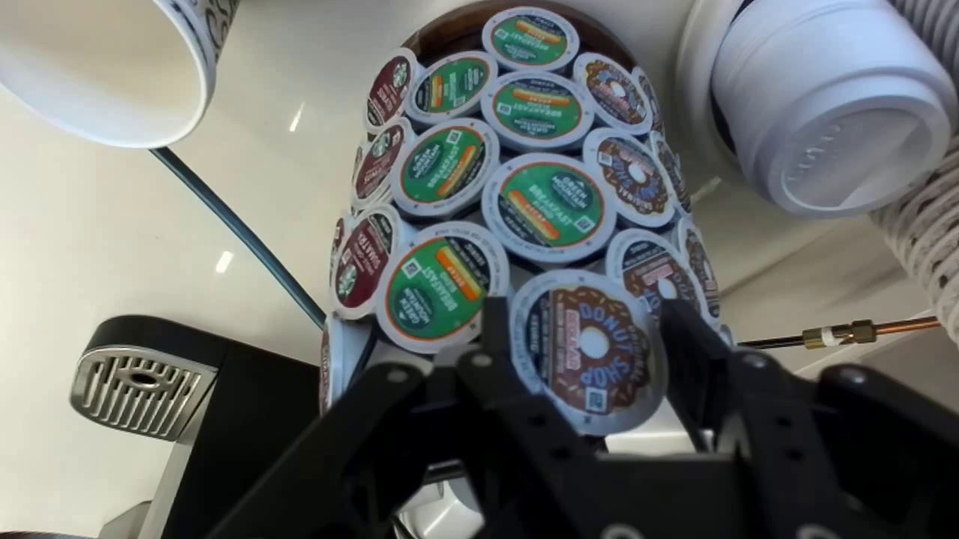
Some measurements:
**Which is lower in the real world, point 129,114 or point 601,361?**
The one that's lower is point 129,114.

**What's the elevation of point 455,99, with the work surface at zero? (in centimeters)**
Relative to the work surface, the height of point 455,99 is 10cm.

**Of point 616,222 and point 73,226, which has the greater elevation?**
The one that's higher is point 616,222.

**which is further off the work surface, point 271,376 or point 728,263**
The one that's higher is point 271,376.

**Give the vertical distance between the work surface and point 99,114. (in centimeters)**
Measured up from the work surface, point 99,114 is at 12cm.

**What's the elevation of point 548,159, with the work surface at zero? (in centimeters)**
Point 548,159 is 15cm above the work surface.

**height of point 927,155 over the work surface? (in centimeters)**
Point 927,155 is 12cm above the work surface.

